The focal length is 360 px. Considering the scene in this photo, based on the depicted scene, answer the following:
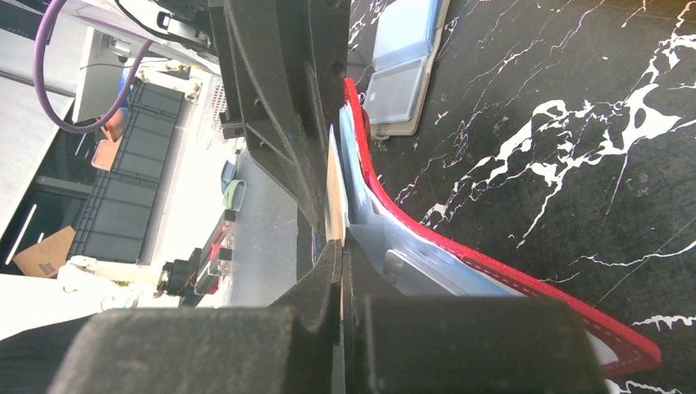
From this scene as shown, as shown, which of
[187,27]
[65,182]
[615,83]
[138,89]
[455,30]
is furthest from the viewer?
[138,89]

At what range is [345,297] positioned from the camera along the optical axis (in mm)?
86

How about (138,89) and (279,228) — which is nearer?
(279,228)

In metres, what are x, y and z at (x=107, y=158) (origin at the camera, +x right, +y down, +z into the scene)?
(-1.589, -0.282, 2.327)

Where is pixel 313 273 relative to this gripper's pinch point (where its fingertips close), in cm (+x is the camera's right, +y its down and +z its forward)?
(-0.8, 0.2, -4.8)

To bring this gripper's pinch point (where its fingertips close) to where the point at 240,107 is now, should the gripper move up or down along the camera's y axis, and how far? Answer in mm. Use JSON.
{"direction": "up", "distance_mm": 76}

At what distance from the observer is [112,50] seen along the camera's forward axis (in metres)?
0.96

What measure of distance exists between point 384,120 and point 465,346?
0.34 m

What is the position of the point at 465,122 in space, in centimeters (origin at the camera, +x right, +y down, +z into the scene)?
(9.0, -6.0, 27.2)

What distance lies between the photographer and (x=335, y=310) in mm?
74

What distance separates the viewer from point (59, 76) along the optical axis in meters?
2.51

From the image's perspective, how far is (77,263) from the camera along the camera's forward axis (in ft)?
3.08

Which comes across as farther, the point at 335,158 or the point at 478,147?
the point at 478,147

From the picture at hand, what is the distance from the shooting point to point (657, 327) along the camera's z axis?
14.6cm

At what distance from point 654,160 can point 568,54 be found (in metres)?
0.09

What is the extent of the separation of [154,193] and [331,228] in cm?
255.7

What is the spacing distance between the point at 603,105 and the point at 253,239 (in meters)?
0.63

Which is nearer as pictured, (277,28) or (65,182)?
(277,28)

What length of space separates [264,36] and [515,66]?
0.570ft

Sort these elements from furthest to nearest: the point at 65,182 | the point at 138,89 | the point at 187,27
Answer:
the point at 138,89 > the point at 65,182 > the point at 187,27

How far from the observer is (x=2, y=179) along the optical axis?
7.328ft

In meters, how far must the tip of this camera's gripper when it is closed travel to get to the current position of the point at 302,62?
0.10

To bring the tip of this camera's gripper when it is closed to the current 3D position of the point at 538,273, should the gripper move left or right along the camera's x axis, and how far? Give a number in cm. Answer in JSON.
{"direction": "right", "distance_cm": 10.7}

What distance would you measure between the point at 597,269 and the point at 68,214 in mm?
2921

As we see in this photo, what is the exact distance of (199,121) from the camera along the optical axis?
1.05m

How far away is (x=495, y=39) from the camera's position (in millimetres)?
265

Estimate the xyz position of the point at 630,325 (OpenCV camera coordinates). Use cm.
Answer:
(12.3, 5.5, 15.4)
